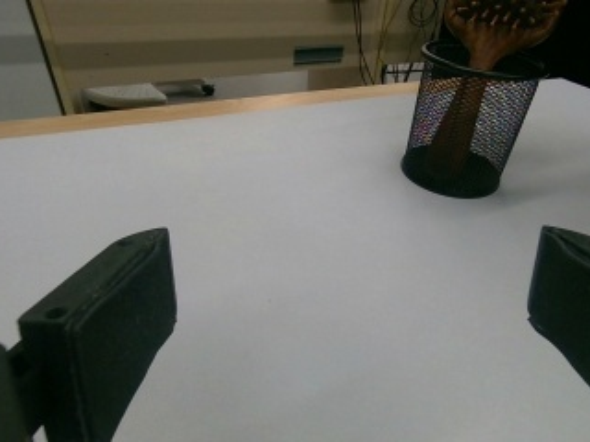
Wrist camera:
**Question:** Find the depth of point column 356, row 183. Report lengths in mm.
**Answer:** about 322mm

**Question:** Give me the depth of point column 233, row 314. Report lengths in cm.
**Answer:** about 20.9cm

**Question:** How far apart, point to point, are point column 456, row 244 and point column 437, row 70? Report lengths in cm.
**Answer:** about 12.1cm

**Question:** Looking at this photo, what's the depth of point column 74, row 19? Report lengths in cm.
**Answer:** about 116.7cm

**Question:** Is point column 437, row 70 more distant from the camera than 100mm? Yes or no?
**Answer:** yes

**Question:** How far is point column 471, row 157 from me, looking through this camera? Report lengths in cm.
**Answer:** about 29.2cm

